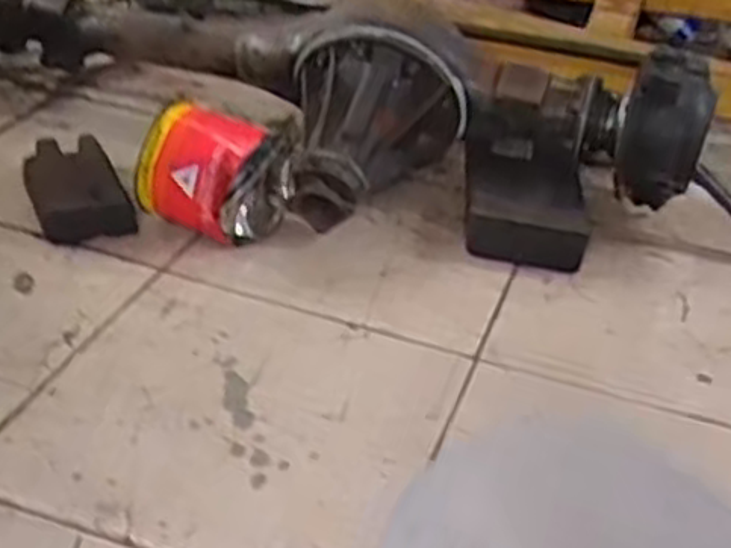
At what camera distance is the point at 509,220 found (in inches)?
52.50

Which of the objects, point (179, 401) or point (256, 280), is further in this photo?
point (256, 280)

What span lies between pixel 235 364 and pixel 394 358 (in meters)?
0.181

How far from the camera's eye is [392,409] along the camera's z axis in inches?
42.70

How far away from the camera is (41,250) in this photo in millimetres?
1269

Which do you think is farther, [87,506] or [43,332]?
[43,332]

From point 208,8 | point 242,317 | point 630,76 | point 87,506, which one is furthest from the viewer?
point 208,8

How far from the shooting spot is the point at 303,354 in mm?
1169

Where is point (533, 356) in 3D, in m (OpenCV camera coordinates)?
(0.198, 0.097, 1.203)

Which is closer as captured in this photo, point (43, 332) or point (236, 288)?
point (43, 332)

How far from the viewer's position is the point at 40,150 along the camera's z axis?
140.0 cm

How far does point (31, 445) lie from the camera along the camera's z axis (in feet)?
3.264

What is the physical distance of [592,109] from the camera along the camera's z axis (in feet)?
4.619

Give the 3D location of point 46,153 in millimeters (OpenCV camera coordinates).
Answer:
(-435, -164, 1391)

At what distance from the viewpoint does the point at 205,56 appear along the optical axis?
1.500 m

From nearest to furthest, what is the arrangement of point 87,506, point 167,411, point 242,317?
point 87,506, point 167,411, point 242,317

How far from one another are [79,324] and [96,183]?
230 millimetres

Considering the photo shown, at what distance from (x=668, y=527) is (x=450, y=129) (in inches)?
47.47

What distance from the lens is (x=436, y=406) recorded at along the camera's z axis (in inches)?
43.22

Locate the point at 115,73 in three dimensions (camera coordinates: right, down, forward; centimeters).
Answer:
(-40.8, -32.7, 166.6)

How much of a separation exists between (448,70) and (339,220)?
9.90 inches

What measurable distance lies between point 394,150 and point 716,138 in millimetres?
641

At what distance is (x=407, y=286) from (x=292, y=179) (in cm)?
24.3
